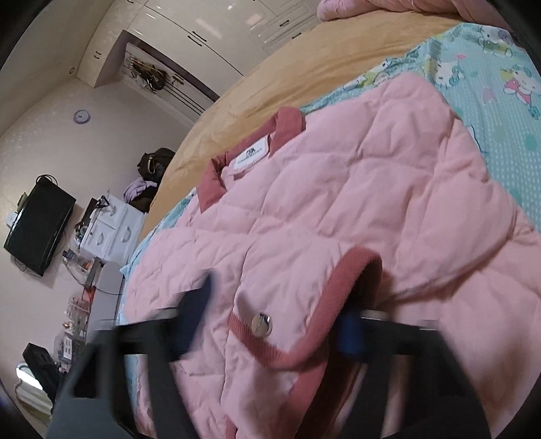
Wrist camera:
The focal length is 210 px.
the spot at pixel (99, 261) or the spot at pixel (239, 163) nearer to camera
Answer: The spot at pixel (239, 163)
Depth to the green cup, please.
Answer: Not in frame
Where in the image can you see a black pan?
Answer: No black pan in this image
Depth-wise, which is further back, the spot at pixel (202, 155) or the spot at pixel (245, 291)?
Answer: The spot at pixel (202, 155)
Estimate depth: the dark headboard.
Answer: Not in the image
Point to the snap, then give the depth in inches.
Answer: (261, 324), 4.1 inches
